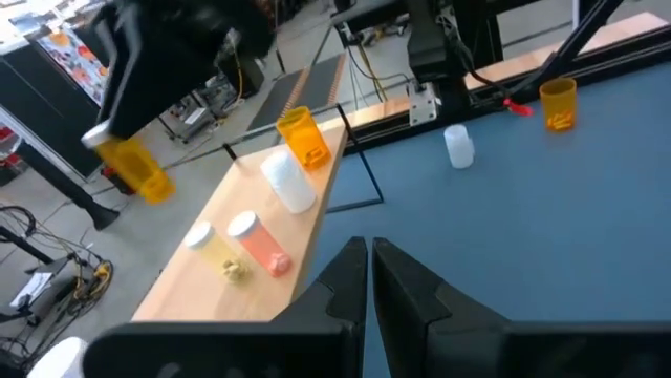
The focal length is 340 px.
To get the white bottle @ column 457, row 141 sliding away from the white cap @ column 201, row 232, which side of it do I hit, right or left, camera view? left
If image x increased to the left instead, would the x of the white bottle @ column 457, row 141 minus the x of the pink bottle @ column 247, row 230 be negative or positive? negative
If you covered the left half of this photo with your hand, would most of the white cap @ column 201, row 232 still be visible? no
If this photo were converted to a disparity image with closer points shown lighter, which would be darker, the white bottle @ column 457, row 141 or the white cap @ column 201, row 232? the white bottle
